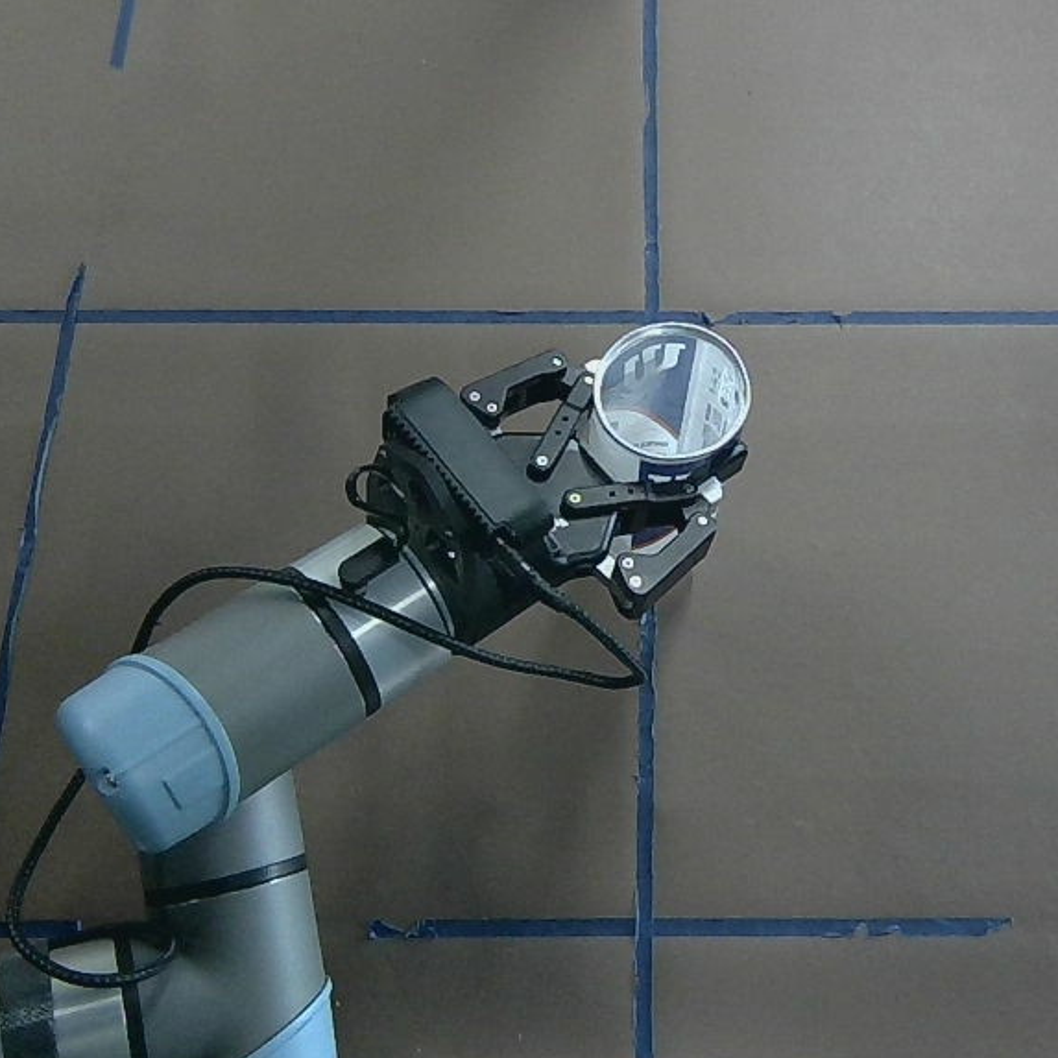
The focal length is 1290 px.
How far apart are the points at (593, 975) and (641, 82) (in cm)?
62.6
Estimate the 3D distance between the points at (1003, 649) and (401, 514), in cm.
43.1
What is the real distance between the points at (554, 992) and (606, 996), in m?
0.030
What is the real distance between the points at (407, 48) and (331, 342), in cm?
25.0
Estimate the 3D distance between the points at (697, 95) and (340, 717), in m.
0.590
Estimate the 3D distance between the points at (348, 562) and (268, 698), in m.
0.065
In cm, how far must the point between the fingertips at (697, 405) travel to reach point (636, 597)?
12.0
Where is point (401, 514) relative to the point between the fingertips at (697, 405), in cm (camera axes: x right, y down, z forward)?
-12.8, 5.3, -12.3
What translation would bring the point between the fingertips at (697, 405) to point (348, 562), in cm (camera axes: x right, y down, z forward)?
-15.1, 7.3, -12.2
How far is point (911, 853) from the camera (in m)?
0.772
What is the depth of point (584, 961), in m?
0.749
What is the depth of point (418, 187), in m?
0.934
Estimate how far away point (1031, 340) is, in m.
0.897
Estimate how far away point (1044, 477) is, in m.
0.859
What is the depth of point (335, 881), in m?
0.764
